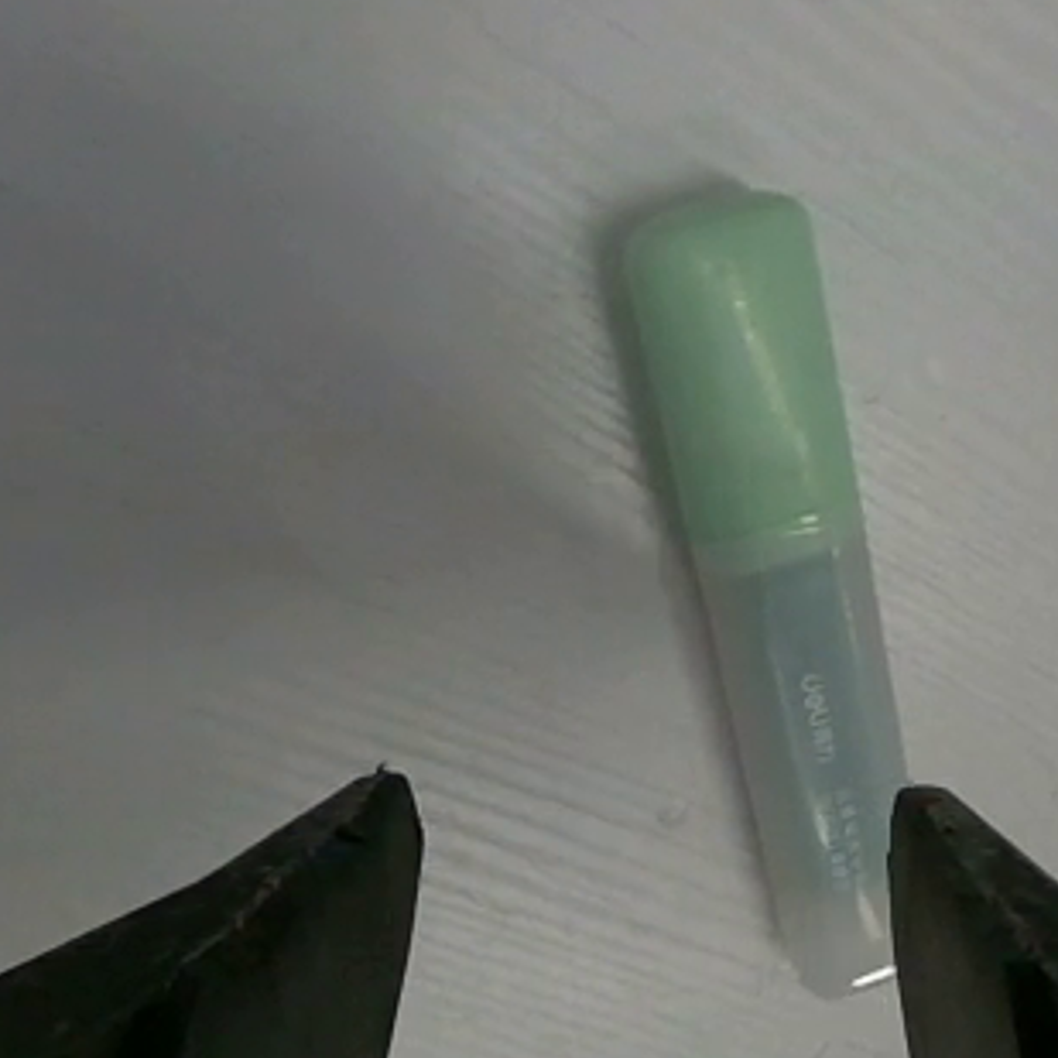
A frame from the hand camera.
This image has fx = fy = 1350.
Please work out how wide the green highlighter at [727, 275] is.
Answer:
Around 2.3 centimeters
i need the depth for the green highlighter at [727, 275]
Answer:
Around 16.4 centimeters
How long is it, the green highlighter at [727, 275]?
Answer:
Around 11.7 centimeters
